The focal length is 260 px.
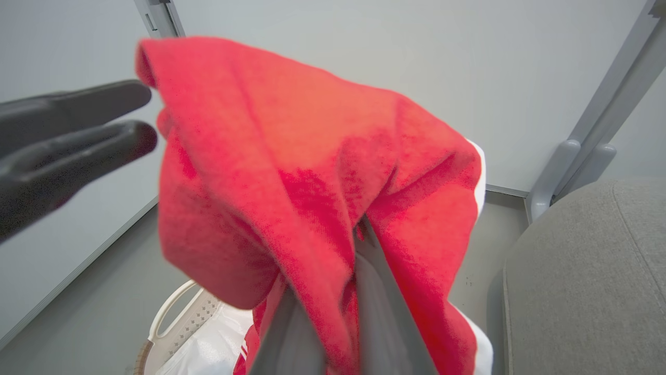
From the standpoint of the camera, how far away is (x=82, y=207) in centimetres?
52.0

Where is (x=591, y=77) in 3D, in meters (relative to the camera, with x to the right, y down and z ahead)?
(0.457, -0.192, 0.429)

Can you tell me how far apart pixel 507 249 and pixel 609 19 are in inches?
18.35

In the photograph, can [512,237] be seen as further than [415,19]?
Yes

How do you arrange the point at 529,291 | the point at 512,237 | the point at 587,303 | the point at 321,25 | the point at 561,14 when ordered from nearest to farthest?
the point at 587,303 < the point at 529,291 < the point at 561,14 < the point at 321,25 < the point at 512,237

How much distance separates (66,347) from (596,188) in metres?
0.954

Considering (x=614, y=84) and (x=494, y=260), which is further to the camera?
(x=494, y=260)

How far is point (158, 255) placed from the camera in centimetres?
63.6

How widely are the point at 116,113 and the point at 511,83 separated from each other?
60.0 cm

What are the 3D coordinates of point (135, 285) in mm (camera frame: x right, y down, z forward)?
(-458, 230, 582)

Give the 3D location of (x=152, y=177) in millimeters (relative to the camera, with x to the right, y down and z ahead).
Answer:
(-465, -23, 651)

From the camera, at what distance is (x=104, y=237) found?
22.59 inches

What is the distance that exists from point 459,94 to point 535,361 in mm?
466

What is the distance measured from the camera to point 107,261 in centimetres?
63.5

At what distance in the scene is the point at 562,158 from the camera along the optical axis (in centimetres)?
52.2

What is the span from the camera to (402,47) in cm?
51.1

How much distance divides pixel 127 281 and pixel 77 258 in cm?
11.5

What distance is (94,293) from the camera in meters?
0.572

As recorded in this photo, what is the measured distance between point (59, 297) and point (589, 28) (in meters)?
1.192

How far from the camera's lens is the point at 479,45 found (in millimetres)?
463

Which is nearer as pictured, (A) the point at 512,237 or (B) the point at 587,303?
(B) the point at 587,303

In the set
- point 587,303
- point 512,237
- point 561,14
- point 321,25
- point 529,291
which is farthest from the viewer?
point 512,237

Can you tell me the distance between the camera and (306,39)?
1.868ft
